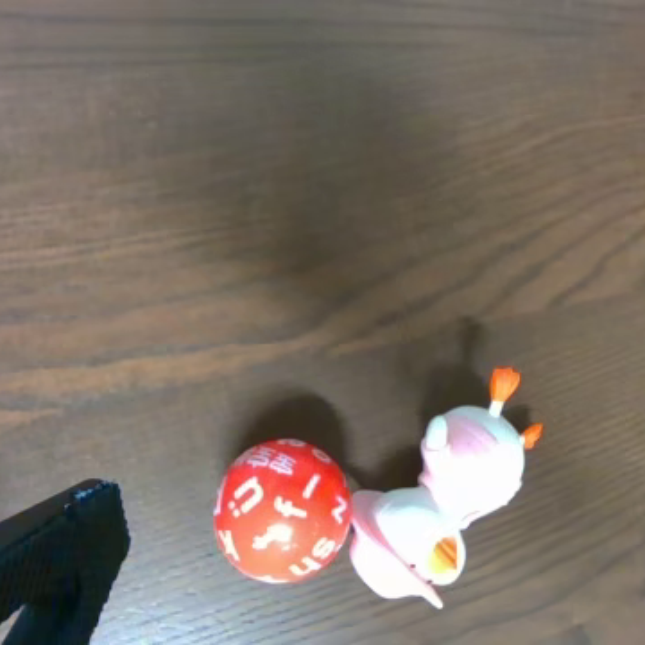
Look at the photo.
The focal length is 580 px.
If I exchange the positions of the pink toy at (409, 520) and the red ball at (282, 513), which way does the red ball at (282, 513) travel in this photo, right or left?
right

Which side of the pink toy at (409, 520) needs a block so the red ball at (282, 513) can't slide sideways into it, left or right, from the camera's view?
left

